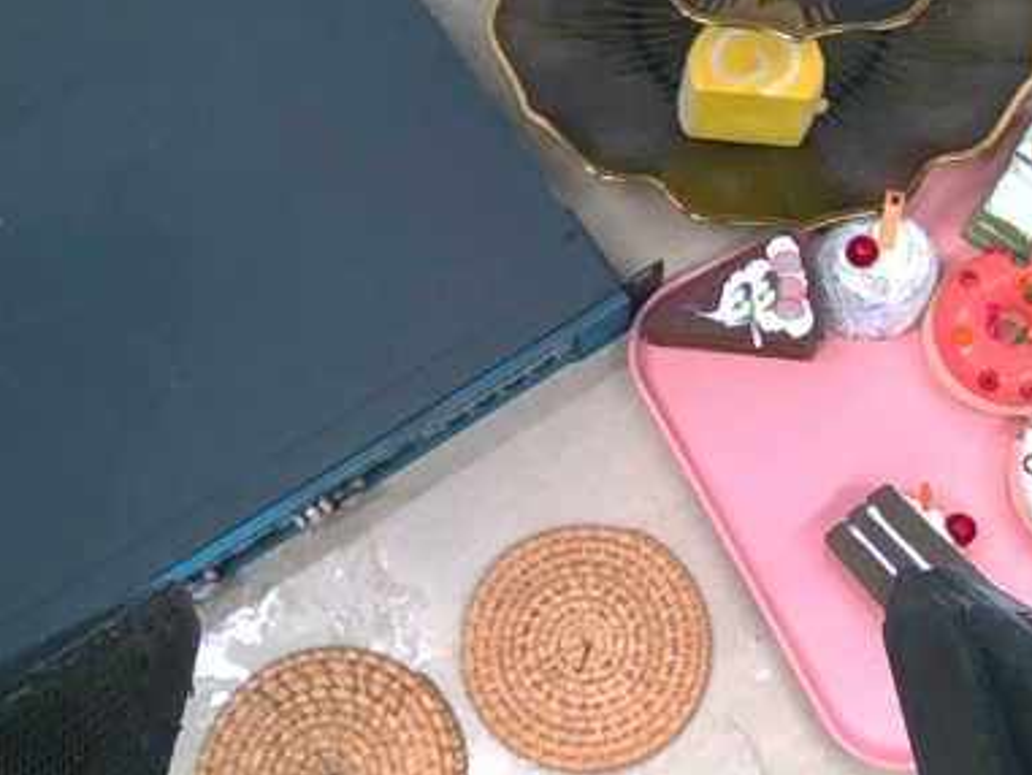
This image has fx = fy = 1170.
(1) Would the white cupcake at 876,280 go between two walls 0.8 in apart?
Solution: No
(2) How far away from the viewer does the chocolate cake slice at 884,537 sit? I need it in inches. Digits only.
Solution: 17.8
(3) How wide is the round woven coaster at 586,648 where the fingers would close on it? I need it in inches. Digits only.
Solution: 3.8
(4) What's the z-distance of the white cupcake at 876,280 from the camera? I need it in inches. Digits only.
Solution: 18.6
